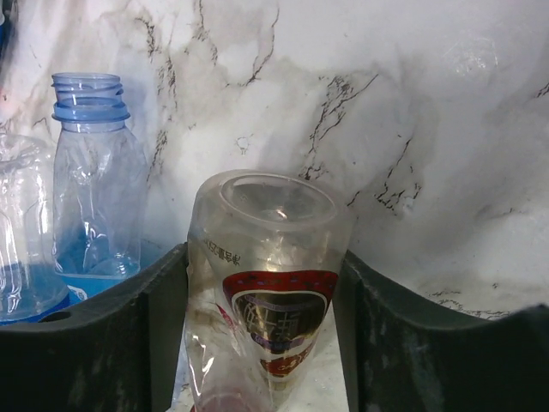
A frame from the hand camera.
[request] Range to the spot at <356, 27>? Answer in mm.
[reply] about 126 millimeters
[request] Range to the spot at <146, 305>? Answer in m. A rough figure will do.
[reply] about 0.09 meters
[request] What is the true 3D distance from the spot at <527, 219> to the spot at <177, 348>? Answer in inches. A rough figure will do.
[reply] about 5 inches
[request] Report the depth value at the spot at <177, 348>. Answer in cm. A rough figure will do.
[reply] about 12 centimeters
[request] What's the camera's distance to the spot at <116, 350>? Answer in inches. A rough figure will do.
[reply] about 3 inches
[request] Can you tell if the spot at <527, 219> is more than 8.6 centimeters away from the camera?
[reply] yes
